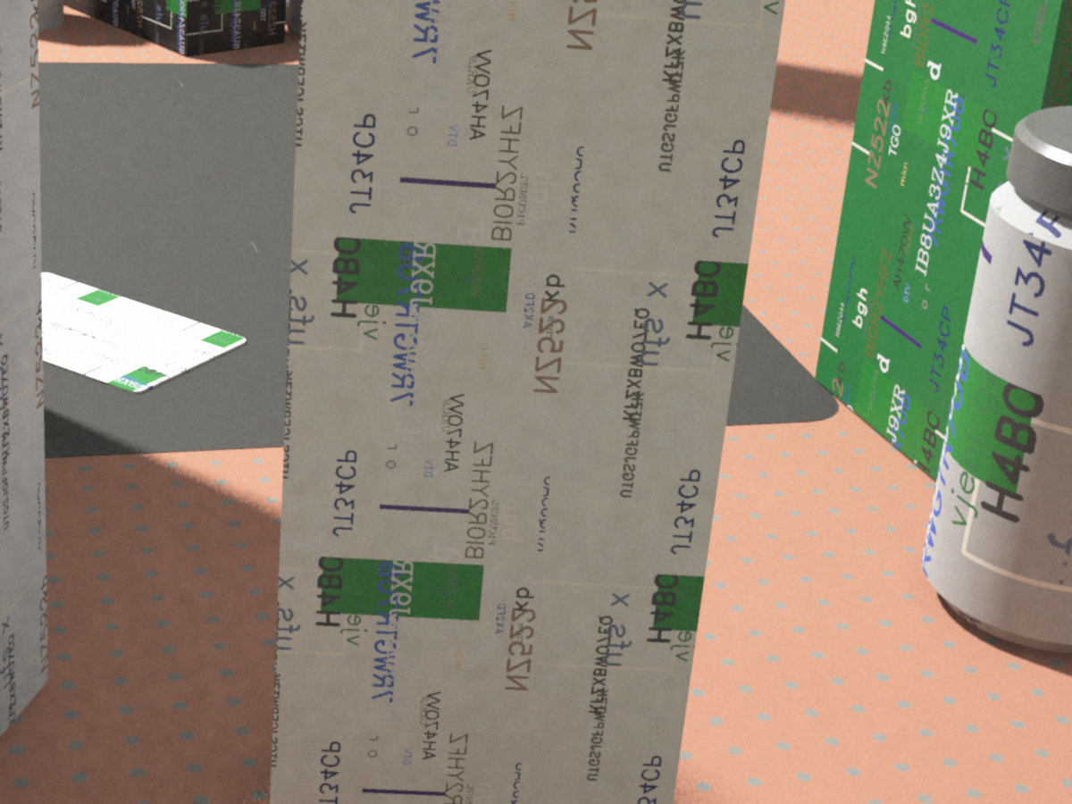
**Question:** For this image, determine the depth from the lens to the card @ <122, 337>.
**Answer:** Its depth is about 63cm.

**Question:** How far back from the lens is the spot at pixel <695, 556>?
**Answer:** It's roughly 33cm from the lens.

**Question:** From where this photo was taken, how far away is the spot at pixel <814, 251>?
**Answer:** Around 76cm.

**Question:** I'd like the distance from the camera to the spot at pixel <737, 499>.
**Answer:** 56cm or so.

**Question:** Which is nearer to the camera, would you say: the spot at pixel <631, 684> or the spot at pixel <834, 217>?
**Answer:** Looks like the spot at pixel <631, 684>.

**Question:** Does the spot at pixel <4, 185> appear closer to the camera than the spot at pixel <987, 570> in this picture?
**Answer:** Yes

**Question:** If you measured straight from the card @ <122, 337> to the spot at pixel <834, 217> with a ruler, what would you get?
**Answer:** It's about 31cm.

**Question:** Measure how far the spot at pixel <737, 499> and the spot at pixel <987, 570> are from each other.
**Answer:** I'd say 9cm.

